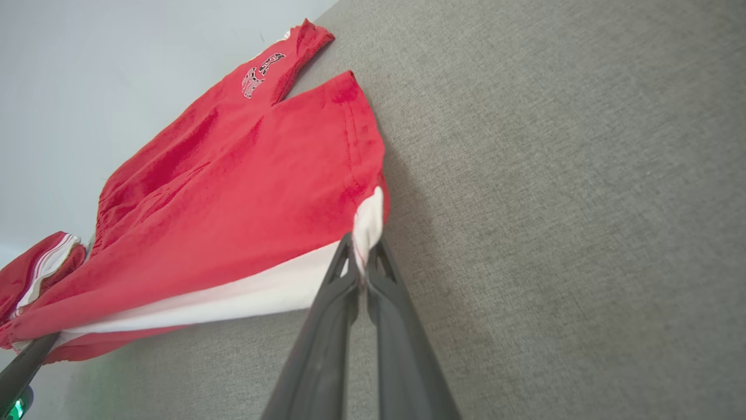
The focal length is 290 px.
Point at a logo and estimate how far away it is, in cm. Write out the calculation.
Location: (259, 73)
Opposite edges: (243, 92), (275, 53)
Size in pixels = √((275 - 243)² + (92 - 53)²) = 50 px
Actual size ≈ 5.1 cm
Depth = focal length × actual size / size in pixels = 290 × 5.1 / 50 = 29.6 cm
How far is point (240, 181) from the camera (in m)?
0.209
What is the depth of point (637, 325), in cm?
8.5
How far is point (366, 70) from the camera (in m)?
0.212
